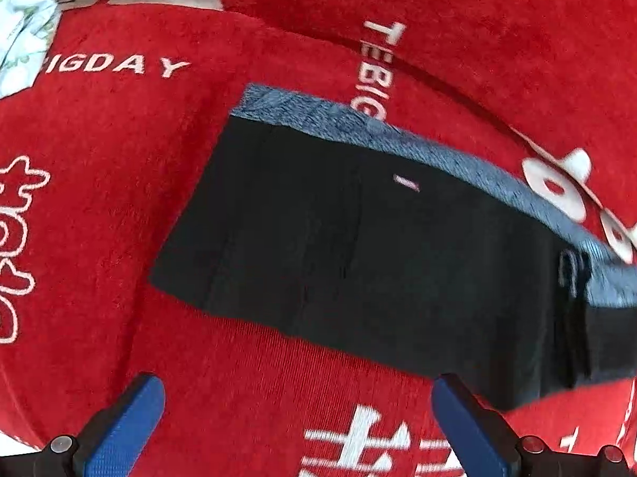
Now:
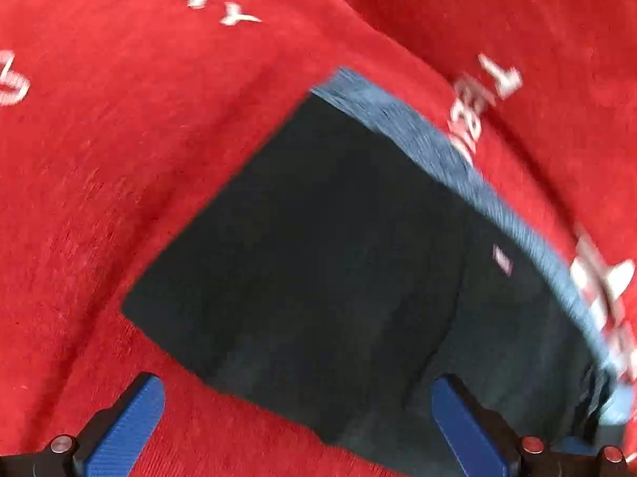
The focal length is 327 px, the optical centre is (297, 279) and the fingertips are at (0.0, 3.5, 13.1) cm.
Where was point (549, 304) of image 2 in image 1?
[482, 201]
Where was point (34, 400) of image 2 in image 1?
[112, 366]
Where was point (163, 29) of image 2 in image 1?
[124, 99]
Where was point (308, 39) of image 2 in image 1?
[228, 62]
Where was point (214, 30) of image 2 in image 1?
[159, 85]
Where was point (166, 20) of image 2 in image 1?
[124, 90]
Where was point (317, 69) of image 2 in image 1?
[240, 85]
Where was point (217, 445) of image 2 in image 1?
[229, 356]
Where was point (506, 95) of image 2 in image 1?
[397, 43]
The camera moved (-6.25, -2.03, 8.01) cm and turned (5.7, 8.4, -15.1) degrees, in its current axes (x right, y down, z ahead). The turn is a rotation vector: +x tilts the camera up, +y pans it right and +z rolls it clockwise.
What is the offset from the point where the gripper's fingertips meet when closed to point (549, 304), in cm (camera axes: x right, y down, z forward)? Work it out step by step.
Match in image 1: (482, 201)
Lens distortion: too large to triangulate
Depth by eye ≈ 19.5 cm
Right of the camera ≈ 19.3 cm
Down from the camera ≈ 1.9 cm
From the fingertips = (right, down, depth) - fingertips = (19.3, 1.9, 19.5) - (0.0, 3.5, 13.1) = (19.3, -1.6, 6.4) cm
Between the fingers? no
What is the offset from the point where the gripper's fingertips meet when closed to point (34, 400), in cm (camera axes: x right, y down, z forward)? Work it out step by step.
Match in image 1: (112, 366)
Lens distortion: too large to triangulate
Depth by eye ≈ 12.0 cm
Right of the camera ≈ -13.6 cm
Down from the camera ≈ 6.3 cm
From the fingertips = (right, down, depth) - fingertips = (-13.6, 6.3, 12.0) - (0.0, 3.5, 13.1) = (-13.6, 2.8, -1.1) cm
Between the fingers? no
